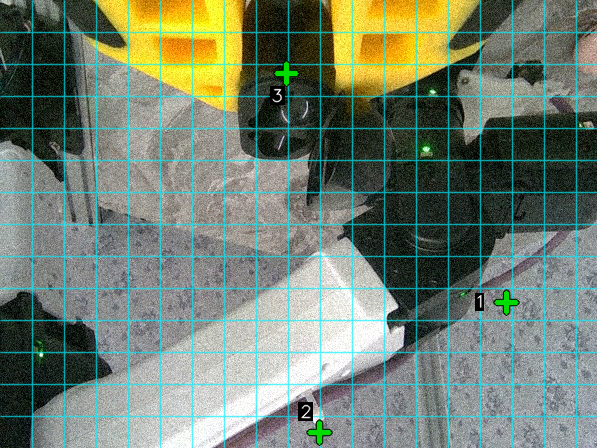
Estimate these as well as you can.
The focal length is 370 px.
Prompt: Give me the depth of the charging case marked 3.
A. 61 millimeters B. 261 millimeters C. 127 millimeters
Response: A. 61 millimeters

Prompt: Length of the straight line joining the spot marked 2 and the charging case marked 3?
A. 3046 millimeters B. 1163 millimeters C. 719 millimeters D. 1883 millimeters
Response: C. 719 millimeters

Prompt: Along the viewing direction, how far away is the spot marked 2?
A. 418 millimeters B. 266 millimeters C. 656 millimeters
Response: C. 656 millimeters

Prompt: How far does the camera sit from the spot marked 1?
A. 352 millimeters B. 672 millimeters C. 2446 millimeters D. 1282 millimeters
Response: B. 672 millimeters

